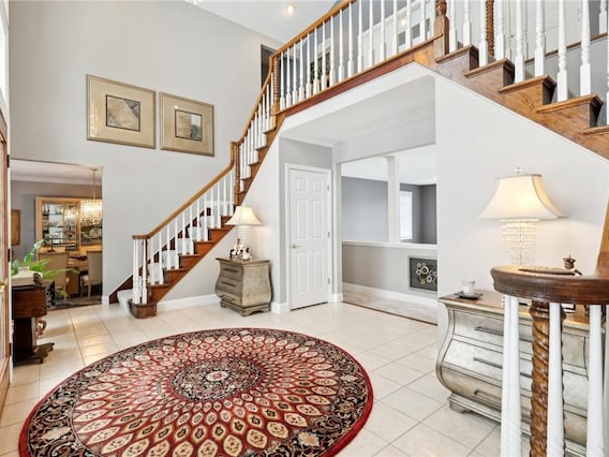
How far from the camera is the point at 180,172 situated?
603 centimetres

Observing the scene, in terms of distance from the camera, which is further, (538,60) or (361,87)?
(361,87)

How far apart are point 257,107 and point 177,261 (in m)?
2.63

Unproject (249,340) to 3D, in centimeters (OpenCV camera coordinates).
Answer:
(-58, 118, 347)

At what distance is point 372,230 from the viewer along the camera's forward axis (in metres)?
9.88

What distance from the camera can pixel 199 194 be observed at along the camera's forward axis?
505 centimetres

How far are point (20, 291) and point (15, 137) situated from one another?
294 centimetres

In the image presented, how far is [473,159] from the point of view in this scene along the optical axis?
2.54 m

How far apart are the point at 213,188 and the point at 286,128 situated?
5.57ft

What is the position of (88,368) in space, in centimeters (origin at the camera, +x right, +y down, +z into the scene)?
(-185, 120, 278)

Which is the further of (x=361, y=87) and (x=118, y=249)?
(x=118, y=249)

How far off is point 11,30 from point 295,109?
13.5 ft

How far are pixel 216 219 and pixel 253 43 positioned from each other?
4198 millimetres

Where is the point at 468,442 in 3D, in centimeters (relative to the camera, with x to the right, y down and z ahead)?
(91, 119, 186)

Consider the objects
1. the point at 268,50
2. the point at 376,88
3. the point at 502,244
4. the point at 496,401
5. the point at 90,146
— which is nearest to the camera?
the point at 496,401

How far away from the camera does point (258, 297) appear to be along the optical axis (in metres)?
4.52

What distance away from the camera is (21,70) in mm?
4562

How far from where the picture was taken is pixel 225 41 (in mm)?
6558

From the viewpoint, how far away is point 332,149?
5.27 metres

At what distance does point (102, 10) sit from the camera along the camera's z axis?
5.18 metres

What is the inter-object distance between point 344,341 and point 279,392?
1.21m

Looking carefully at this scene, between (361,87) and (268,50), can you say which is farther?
(268,50)

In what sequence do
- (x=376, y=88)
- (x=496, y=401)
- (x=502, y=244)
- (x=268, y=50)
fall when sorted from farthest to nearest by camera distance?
1. (x=268, y=50)
2. (x=376, y=88)
3. (x=502, y=244)
4. (x=496, y=401)
